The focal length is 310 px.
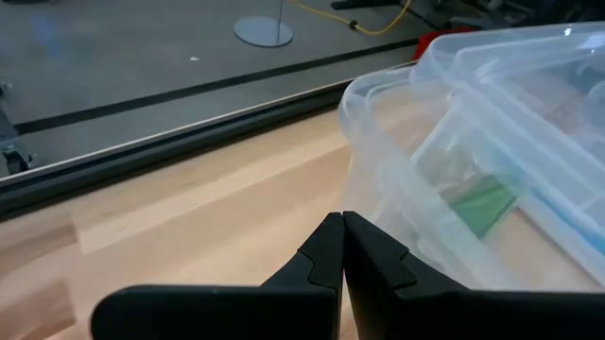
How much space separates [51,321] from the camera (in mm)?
190

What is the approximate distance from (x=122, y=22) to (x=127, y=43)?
262 mm

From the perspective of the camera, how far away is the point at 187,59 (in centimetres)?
178.8

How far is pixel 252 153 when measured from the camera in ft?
1.007

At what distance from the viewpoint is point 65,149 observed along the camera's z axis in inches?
49.49

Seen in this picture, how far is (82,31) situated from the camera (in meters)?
1.797

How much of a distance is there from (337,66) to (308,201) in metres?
1.880

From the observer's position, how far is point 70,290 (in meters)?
0.203

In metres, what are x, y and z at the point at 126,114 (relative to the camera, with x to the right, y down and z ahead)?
(-0.848, -0.275, 1.438)

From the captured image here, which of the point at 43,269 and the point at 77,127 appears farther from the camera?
the point at 77,127

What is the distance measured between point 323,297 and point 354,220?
61 millimetres

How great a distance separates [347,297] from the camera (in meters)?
0.229

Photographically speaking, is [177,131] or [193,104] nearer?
[177,131]

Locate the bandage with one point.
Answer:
[482, 204]

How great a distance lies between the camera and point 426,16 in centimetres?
265.3

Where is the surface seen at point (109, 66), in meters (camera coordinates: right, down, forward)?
(-1.059, -0.574, 1.635)

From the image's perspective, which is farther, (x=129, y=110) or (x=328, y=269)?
(x=129, y=110)

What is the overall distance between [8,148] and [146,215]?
3.843ft
